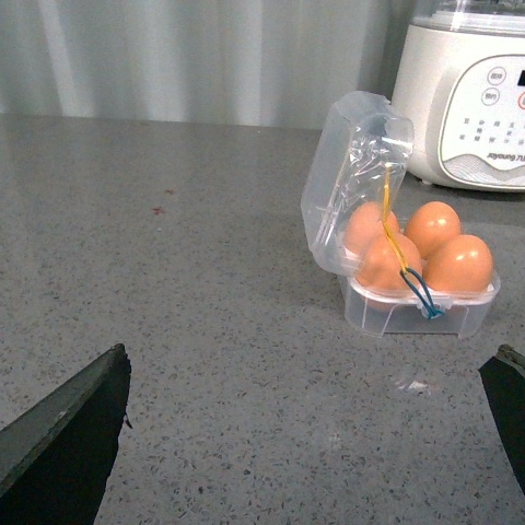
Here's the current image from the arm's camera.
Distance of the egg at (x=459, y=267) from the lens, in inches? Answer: 10.3 inches
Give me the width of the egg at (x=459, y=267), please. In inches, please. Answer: 1.5 inches
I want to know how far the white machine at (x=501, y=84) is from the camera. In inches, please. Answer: 16.5 inches
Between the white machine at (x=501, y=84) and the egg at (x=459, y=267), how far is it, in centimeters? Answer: 26.1 centimeters
